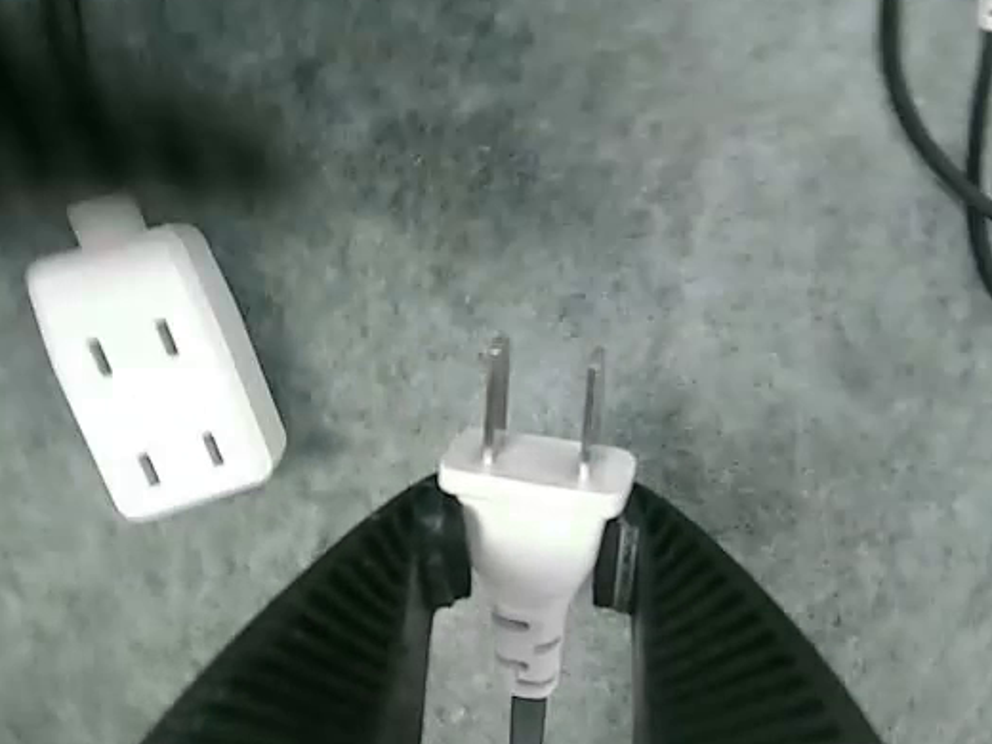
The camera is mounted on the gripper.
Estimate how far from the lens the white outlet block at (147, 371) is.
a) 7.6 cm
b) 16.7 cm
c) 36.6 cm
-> b
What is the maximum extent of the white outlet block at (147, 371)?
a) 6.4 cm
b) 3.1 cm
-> a
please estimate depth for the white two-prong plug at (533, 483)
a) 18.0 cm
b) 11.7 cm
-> b
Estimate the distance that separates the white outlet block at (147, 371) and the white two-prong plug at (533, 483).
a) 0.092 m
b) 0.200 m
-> a
